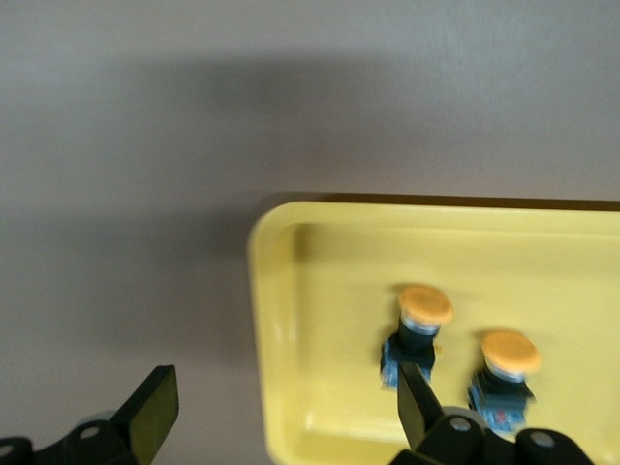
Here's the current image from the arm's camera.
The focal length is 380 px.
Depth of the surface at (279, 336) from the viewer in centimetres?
29.9 cm
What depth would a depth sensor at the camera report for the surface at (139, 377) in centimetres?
36.6 cm
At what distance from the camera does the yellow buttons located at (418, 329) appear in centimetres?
27.0 cm
